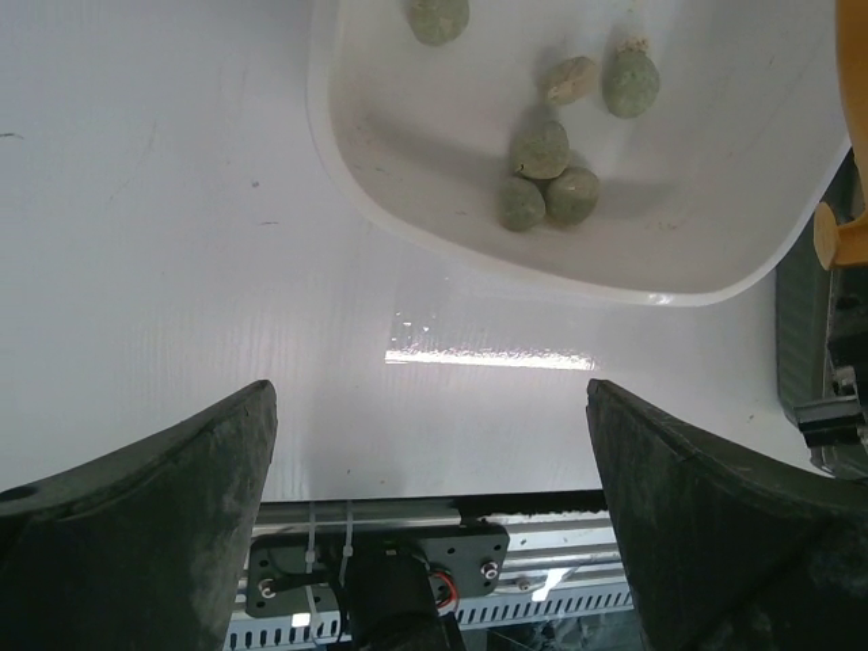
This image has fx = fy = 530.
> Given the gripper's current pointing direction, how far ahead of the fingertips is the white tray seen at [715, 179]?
The white tray seen at [715, 179] lies ahead of the gripper tips, along the gripper axis, by 0.202 meters.
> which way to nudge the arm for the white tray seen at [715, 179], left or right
To reach the white tray seen at [715, 179], the hand has to go right.
